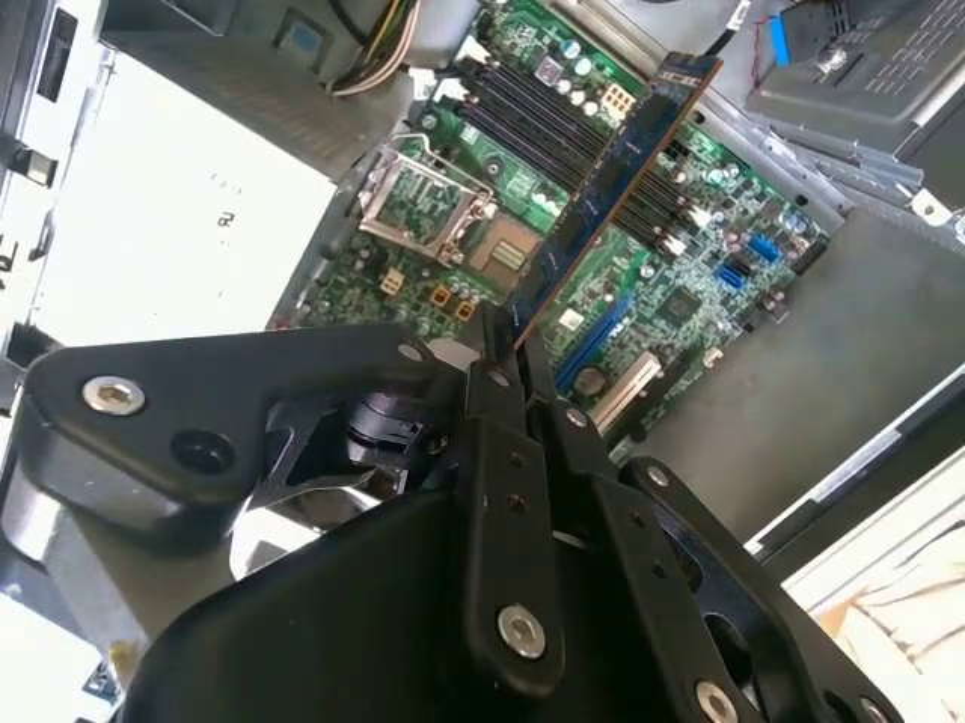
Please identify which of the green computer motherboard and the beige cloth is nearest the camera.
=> The green computer motherboard
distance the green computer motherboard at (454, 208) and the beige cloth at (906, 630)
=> About 90.8 cm
